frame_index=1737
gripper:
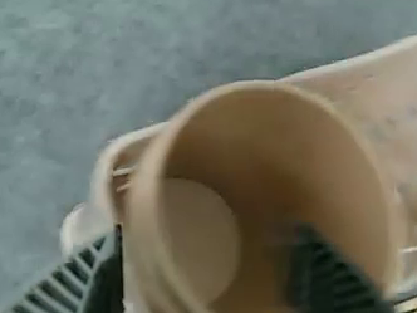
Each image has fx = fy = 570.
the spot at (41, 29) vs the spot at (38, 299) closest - the spot at (38, 299)
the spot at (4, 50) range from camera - 30 centimetres
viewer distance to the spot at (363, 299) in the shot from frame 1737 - 10 centimetres
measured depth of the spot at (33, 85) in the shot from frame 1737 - 30 centimetres
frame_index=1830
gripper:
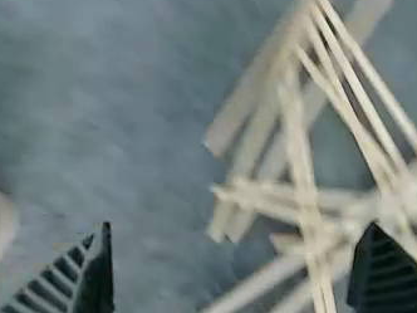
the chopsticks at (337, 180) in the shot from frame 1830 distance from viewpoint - 31 centimetres
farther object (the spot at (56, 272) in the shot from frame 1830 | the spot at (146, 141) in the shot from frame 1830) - the spot at (146, 141) in the shot from frame 1830
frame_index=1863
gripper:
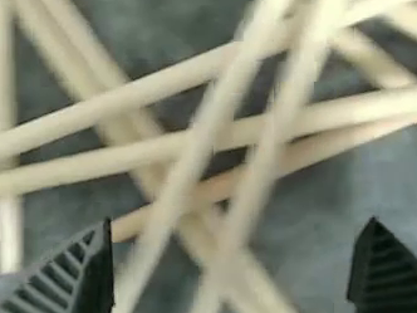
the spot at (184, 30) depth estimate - 14 centimetres
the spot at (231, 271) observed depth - 14 centimetres
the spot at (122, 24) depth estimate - 14 centimetres
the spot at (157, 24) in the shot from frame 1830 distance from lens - 32 centimetres
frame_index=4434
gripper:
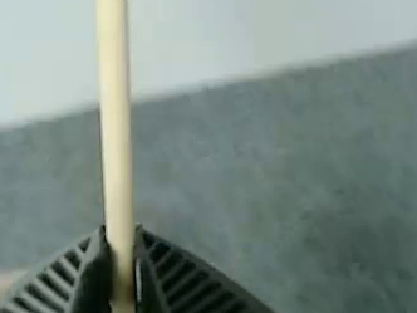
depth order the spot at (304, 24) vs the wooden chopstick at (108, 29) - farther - the spot at (304, 24)
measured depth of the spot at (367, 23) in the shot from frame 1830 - 32 centimetres
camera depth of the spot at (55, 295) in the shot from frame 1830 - 10 centimetres
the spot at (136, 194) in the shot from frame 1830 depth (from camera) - 30 centimetres
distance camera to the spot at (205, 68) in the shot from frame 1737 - 33 centimetres
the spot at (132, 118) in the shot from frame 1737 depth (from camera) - 32 centimetres
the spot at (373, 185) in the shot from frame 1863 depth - 14 centimetres
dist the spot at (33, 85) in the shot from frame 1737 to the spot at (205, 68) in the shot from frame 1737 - 10 centimetres
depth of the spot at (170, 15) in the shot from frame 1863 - 14 centimetres
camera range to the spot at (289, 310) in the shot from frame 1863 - 14 centimetres
